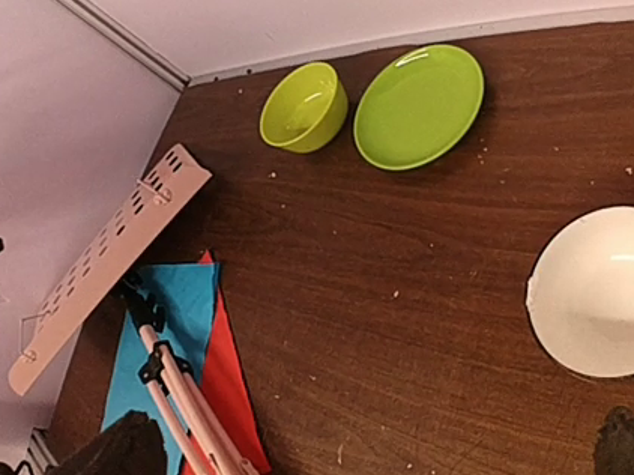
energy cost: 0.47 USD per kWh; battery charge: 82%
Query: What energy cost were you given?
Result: 0.47 USD per kWh
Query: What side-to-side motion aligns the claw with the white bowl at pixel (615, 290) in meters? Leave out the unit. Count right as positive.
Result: +0.167
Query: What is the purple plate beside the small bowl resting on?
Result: The plate is green; it's on a wooden surface.
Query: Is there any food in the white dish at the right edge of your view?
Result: No, the white dish is empty.
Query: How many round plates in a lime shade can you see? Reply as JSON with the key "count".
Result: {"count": 1}
